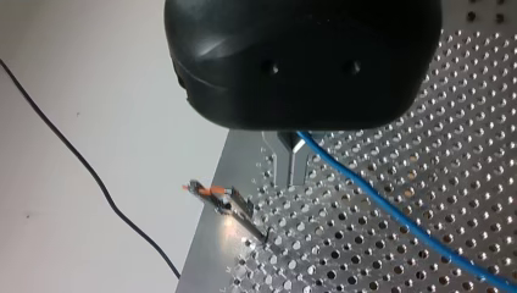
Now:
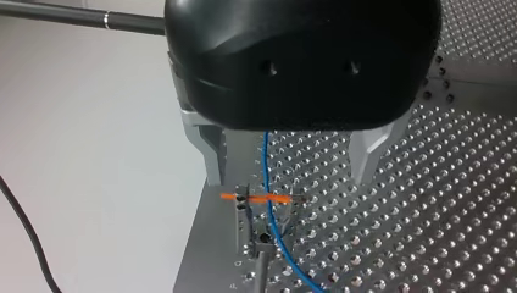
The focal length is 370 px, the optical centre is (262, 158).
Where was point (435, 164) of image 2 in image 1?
[454, 103]
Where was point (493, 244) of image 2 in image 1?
[487, 190]
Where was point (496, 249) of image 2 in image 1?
[489, 195]
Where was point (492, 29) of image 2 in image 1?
out of view
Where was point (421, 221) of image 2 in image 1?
[419, 164]
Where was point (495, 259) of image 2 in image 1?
[484, 204]
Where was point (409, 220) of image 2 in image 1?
[407, 163]
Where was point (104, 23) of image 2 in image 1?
out of view
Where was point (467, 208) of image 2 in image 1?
[473, 151]
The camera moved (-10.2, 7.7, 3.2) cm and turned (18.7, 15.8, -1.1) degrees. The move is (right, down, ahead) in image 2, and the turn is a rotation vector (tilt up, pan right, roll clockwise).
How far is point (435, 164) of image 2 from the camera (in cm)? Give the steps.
In image 1: (454, 103)
Lens distortion: small
With the camera's turn undone = (454, 103) rotated by (-18.7, -15.8, 1.1) degrees = (338, 228)
Parallax in x = 338 - 435 = -97 px
Pixels from centre = 338 - 262 = 76 px
Depth = (focal length * move right - pixels from centre * move ahead) / parallax = (370 * (-10.2) - 76 * 3.2) / (-97) = (-3774 - 243.2) / (-97) = -4017.2 / (-97) = 41.4 cm
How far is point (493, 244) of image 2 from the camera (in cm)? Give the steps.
In image 1: (487, 190)
Lens distortion: small
With the camera's turn undone = (487, 190) rotated by (-18.7, -15.8, 1.1) degrees = (374, 312)
Parallax in x = 374 - 493 = -119 px
Pixels from centre = 374 - 262 = 112 px
Depth = (focal length * move right - pixels from centre * move ahead) / parallax = (370 * (-10.2) - 112 * 3.2) / (-119) = (-3774 - 358.4) / (-119) = -4132.4 / (-119) = 34.7 cm
